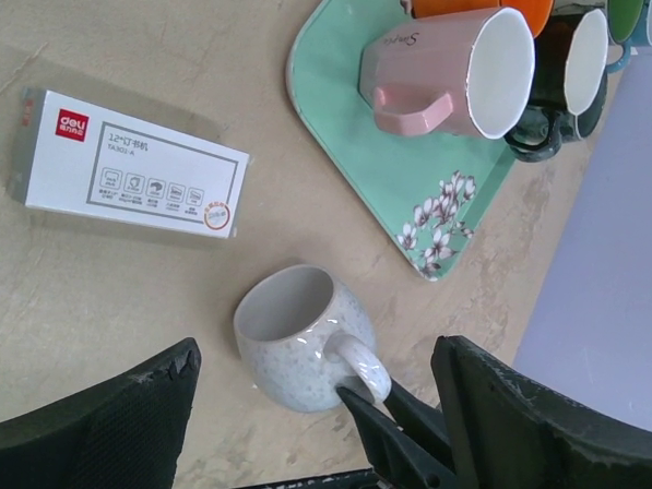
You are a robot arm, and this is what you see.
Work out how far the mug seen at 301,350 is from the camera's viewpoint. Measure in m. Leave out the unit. 0.303
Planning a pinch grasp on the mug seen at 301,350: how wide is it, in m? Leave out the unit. 0.089
